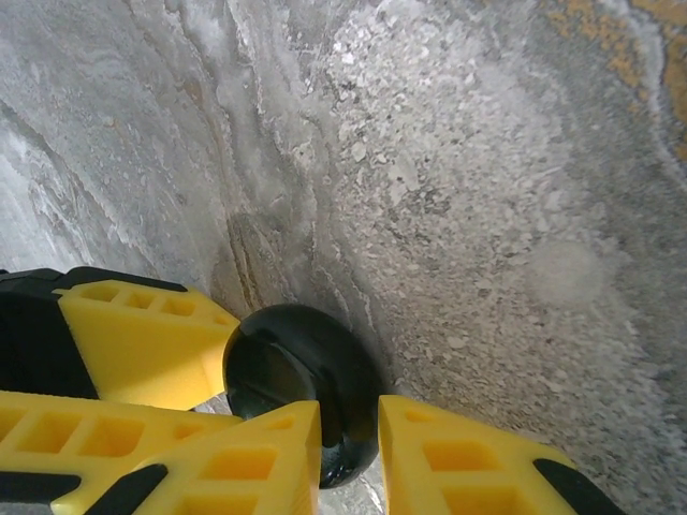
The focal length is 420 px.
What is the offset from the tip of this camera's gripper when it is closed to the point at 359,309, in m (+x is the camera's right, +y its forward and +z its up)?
(0.002, 0.011, 0.023)

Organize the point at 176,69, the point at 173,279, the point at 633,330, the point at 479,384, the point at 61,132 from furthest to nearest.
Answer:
the point at 61,132, the point at 173,279, the point at 176,69, the point at 479,384, the point at 633,330

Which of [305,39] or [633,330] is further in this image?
[305,39]

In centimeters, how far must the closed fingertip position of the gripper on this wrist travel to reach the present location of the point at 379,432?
1.0

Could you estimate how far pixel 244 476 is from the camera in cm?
7.2

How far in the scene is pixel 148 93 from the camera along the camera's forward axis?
0.145m

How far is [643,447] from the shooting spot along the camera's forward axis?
69 mm

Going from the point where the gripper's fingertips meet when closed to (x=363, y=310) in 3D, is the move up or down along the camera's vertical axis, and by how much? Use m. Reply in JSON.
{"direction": "up", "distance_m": 0.022}

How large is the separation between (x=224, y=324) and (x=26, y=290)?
0.057 metres

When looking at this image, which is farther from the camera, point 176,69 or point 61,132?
point 61,132

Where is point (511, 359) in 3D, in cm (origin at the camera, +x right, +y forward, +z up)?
(3.2, 8.1, -2.0)

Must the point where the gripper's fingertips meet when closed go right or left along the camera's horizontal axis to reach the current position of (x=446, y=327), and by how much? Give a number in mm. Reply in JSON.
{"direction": "right", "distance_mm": 20}

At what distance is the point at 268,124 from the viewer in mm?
109

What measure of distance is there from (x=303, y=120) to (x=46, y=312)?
93 mm

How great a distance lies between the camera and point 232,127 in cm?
11.9

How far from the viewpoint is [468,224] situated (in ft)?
0.260

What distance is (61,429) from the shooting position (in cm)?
9.0

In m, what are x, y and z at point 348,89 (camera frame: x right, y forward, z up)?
(0.001, 0.089, 0.036)

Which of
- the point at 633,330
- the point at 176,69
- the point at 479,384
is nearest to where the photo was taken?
the point at 633,330

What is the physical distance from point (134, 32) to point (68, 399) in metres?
0.118

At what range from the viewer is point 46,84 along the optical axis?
0.685 feet

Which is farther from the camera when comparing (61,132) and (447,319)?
(61,132)

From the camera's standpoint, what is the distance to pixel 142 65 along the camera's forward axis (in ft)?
0.469

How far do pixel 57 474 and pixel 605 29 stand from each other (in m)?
0.117

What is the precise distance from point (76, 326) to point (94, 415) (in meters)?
0.042

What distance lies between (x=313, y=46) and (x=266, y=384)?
7.9 cm

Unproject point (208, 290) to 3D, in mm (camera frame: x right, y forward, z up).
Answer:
(-50, 153, -12)
